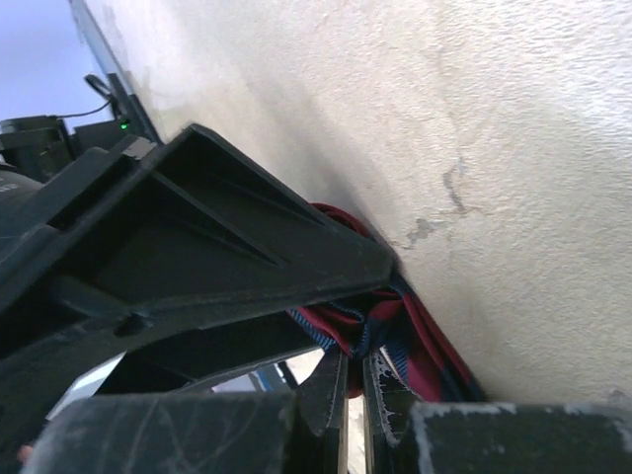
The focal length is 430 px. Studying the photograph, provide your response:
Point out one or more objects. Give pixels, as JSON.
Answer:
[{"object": "tie", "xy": [412, 336]}]

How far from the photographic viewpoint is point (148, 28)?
1.168ft

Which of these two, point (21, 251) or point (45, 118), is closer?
point (21, 251)

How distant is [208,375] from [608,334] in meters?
0.135

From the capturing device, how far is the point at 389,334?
151 mm

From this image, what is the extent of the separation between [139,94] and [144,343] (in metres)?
0.452

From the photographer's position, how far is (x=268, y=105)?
202 millimetres

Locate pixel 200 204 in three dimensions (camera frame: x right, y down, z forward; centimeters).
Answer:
(-3.4, -1.0, 13.3)

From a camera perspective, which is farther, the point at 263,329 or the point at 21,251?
the point at 263,329

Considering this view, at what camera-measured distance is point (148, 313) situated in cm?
11.5

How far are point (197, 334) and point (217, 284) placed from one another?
0.173 feet

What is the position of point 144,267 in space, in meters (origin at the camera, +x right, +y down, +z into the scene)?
(-0.049, 0.009, 0.129)

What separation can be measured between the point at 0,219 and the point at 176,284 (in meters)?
0.054

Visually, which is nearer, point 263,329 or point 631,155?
point 631,155

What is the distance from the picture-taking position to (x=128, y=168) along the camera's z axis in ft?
0.477

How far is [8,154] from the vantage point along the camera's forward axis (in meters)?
0.459

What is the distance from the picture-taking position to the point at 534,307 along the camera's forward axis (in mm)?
101

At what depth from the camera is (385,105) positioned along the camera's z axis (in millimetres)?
126
